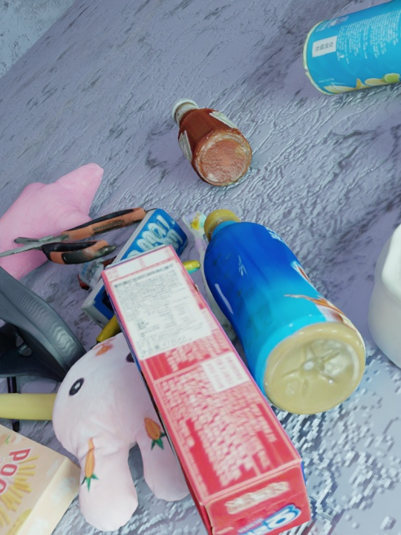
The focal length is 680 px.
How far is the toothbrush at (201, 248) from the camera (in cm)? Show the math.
Opposite edges: (199, 211), (230, 339)
True size parallel to the image plane ≈ 11.1 cm
Apparent size = √((230 - 199)² + (339 - 211)²) = 132 px
Distance = focal length × true size / apparent size = 680 × 11.1 / 132 = 57.2 cm
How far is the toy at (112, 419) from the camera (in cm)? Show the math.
Opposite edges: (106, 339), (176, 501)
True size parallel to the image plane ≈ 12.4 cm
Apparent size = √((176 - 106)² + (501 - 339)²) = 176 px
Distance = focal length × true size / apparent size = 680 × 12.4 / 176 = 47.9 cm
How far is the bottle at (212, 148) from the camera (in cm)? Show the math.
Opposite edges: (178, 100), (239, 180)
True size parallel to the image plane ≈ 11.0 cm
Apparent size = √((239 - 178)² + (180 - 100)²) = 101 px
Distance = focal length × true size / apparent size = 680 × 11.0 / 101 = 74.1 cm
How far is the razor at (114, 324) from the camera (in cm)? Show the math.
Opposite edges: (96, 340), (196, 259)
True size parallel to the image plane ≈ 10.3 cm
Apparent size = √((196 - 96)² + (340 - 259)²) = 129 px
Distance = focal length × true size / apparent size = 680 × 10.3 / 129 = 54.3 cm
